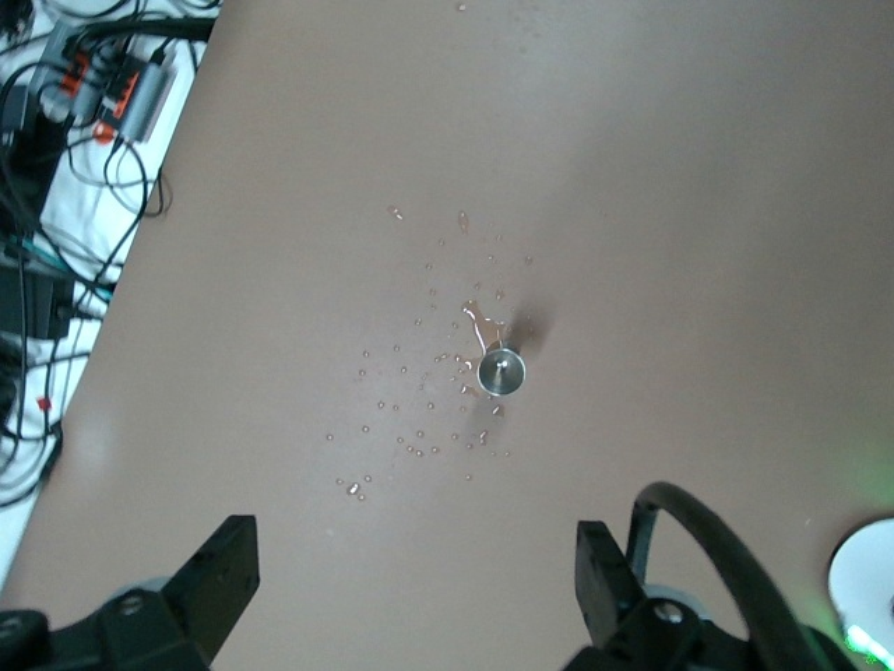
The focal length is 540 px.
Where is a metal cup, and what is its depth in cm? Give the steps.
Position in the image: (500, 369)
Edges: (487, 392), (515, 351)
Size in the image = √((515 − 487)² + (392 − 351)²) = 50 px
Actual size ≈ 5.0 cm
Depth = focal length × actual size / size in the image = 540 × 5.0 / 50 = 54.0 cm
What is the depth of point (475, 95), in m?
0.628
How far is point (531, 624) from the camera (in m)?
0.694
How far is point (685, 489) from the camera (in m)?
0.657
